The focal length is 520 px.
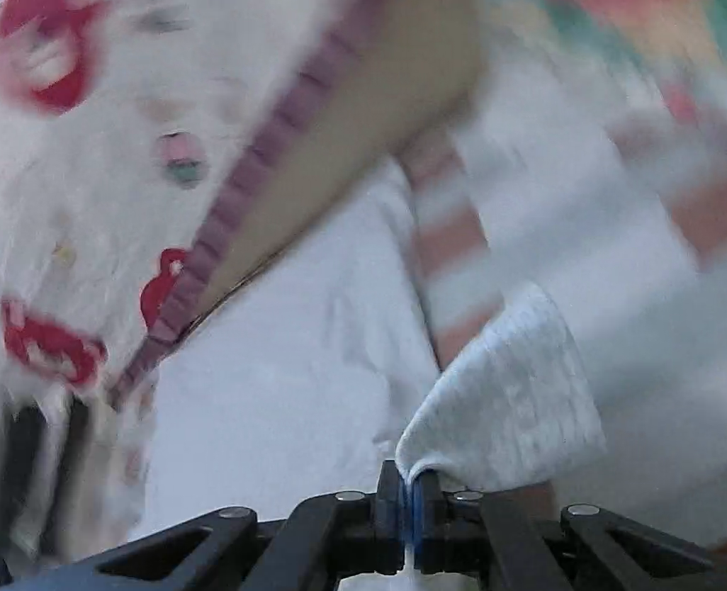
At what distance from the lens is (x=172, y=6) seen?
1.683ft

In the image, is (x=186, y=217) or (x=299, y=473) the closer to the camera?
(x=299, y=473)

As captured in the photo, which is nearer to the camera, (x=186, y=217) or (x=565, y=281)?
(x=565, y=281)

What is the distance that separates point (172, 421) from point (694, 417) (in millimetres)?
469

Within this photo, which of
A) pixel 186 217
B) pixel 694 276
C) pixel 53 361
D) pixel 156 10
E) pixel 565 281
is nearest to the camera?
pixel 694 276

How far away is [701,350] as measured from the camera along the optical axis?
0.782ft

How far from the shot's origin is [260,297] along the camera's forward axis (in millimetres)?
552

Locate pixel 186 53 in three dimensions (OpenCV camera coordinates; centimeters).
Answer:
(-21.1, -28.8, 55.0)

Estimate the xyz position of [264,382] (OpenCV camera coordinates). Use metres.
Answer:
(-0.087, 0.074, 0.448)

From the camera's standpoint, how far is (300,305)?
0.494 metres

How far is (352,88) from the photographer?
59.3cm

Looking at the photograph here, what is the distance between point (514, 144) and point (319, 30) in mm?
243

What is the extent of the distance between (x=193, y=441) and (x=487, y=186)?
0.352 m

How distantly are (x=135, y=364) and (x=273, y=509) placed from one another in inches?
16.23

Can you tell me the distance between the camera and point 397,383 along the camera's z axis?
0.356 m

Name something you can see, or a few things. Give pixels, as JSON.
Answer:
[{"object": "grey garment", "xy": [518, 394]}]

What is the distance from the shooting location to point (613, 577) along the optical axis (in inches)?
2.36

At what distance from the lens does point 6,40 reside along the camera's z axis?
0.520 metres
